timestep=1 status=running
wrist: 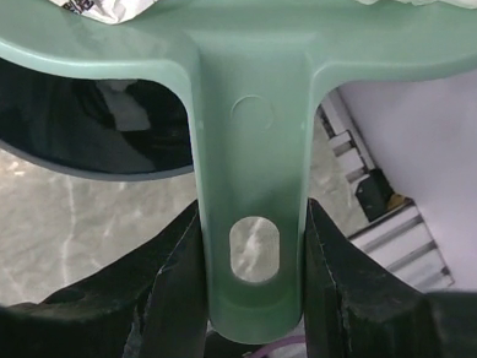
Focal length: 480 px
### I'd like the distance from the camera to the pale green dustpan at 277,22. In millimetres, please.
111 mm

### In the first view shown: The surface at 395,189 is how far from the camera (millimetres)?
484 mm

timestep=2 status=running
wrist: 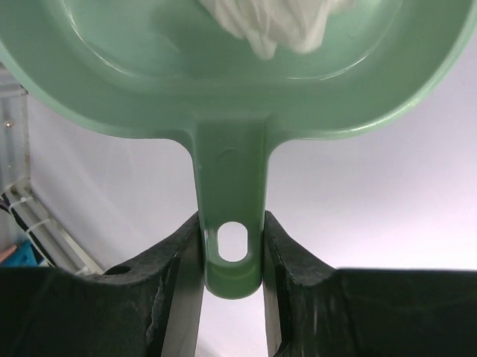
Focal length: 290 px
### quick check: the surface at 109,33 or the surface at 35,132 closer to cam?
the surface at 109,33

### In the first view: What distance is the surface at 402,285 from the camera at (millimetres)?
82 mm

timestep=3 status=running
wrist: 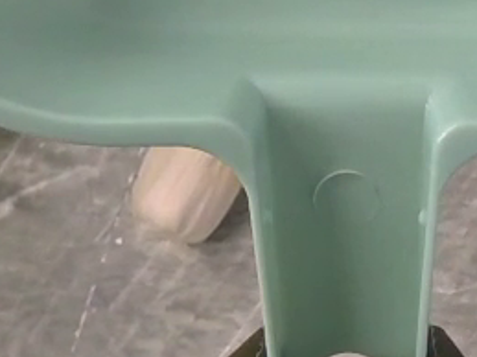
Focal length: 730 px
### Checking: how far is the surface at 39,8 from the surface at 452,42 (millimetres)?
64 mm

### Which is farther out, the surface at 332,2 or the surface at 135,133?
the surface at 332,2

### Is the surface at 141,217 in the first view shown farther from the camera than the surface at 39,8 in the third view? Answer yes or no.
yes

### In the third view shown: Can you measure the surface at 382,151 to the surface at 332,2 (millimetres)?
33 mm

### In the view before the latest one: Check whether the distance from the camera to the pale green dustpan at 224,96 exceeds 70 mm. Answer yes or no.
yes

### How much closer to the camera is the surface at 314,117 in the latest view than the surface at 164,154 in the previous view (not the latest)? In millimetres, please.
195 mm

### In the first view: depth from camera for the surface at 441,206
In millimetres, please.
417 mm

